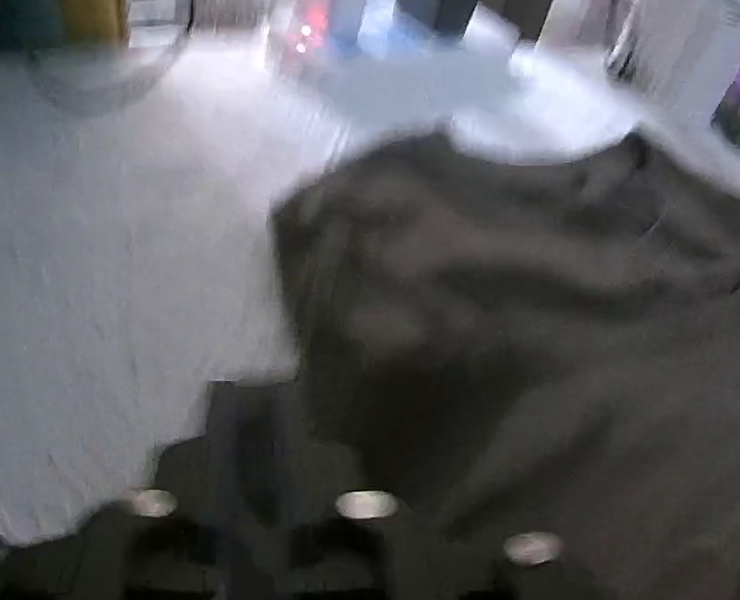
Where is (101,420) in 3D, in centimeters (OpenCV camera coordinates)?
(-8.7, 4.1, 15.9)

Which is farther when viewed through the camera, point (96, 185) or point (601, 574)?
point (96, 185)

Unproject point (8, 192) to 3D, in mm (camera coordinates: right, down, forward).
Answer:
(-161, -48, 200)

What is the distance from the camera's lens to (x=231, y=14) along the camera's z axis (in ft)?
4.765

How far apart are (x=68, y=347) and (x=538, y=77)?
0.388 metres

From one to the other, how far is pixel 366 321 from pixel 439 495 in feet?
0.219

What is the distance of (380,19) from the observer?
1.083 ft

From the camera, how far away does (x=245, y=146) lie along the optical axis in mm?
258

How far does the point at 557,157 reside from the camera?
327mm

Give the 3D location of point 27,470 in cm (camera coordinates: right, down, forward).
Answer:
(-10.6, 5.8, 14.1)

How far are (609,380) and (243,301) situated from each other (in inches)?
6.45

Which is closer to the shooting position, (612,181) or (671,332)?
(671,332)

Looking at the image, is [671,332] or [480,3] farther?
[480,3]

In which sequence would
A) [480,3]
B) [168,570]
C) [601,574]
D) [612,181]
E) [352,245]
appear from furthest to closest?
[480,3] > [612,181] > [352,245] > [601,574] > [168,570]

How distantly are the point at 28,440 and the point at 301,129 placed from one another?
0.675 feet

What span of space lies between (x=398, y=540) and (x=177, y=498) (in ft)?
0.110

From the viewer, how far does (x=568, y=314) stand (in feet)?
0.782

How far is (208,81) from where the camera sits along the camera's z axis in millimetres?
286

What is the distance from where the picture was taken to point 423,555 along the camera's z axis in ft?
0.224

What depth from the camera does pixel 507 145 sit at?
0.320 metres

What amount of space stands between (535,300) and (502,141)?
0.425 feet

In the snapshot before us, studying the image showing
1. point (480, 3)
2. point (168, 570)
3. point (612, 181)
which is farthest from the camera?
point (480, 3)

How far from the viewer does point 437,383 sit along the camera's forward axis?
19.5 cm
